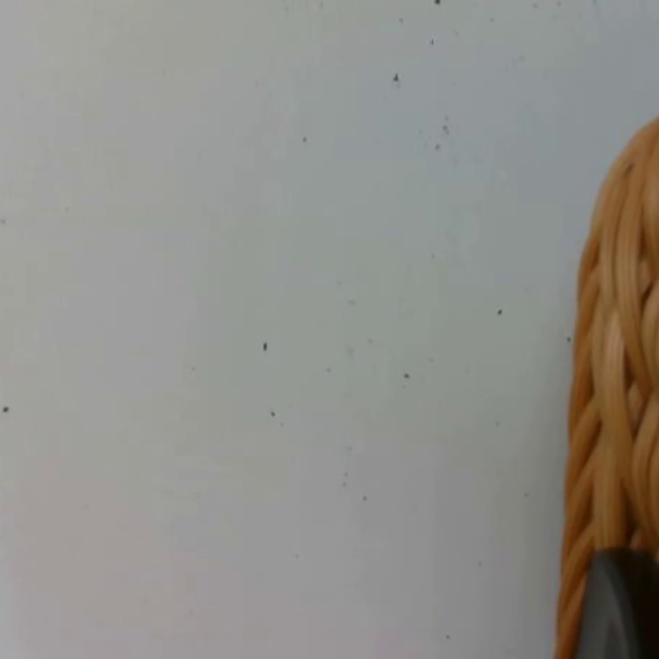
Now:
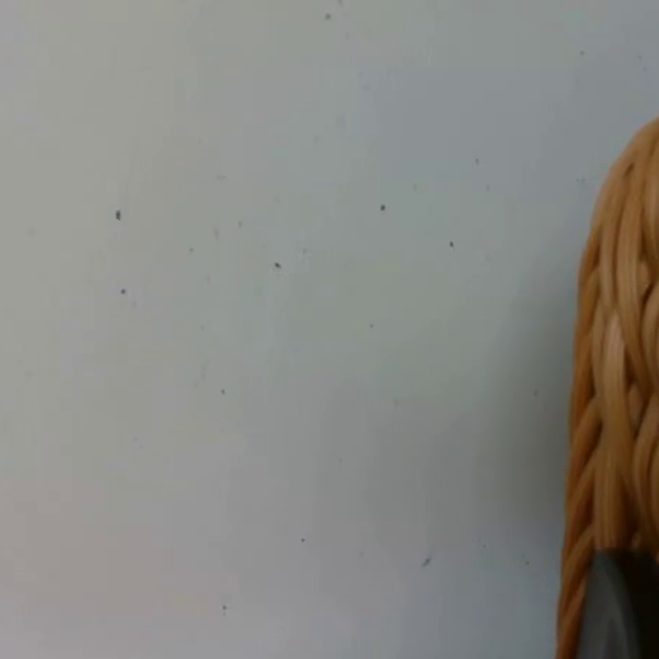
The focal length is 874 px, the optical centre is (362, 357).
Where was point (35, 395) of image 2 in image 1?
[192, 501]
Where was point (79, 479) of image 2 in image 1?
[232, 576]
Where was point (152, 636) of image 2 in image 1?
out of view
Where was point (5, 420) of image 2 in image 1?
[167, 526]
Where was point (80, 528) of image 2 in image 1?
[235, 621]
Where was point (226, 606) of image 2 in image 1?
out of view
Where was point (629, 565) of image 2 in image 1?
on the gripper
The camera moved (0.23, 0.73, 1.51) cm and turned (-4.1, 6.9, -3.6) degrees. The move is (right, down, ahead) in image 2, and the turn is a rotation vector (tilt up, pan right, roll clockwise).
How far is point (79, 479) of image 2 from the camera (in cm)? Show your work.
In image 1: (232, 576)
Lens distortion: small
With the camera's turn undone = (232, 576) rotated by (4.1, -6.9, 3.6) degrees = (113, 503)
Shift in x = 113 − 79 = 34 px
Pixels from centre = 113 − 362 = -249 px
Depth = (focal length × move right − pixels from centre × move ahead) ÷ shift = (874 × 0.23 − (-249) × 1.51) ÷ 34 = (201.02 − (-375.99)) ÷ 34 = 577.01 ÷ 34 = 17.0 cm
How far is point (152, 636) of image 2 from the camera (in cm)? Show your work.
In image 1: out of view, so can't triangulate
Depth ≈ 19.3 cm
